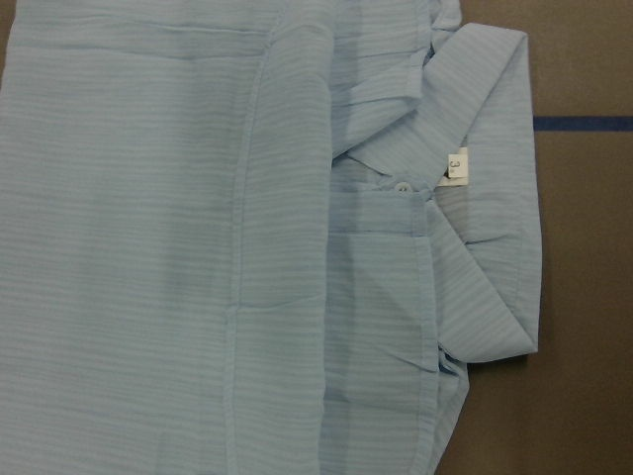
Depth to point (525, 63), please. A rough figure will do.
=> Approx. 289mm.
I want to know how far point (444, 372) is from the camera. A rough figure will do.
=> Approx. 267mm.
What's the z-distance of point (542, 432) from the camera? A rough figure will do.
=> Approx. 254mm.
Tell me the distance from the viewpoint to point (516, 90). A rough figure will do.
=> Approx. 288mm.
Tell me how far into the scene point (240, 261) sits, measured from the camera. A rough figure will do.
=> Approx. 301mm.
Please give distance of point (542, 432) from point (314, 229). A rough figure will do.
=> Approx. 176mm.
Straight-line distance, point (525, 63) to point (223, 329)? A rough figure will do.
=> Approx. 256mm.
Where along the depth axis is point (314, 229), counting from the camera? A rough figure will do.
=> Approx. 296mm.
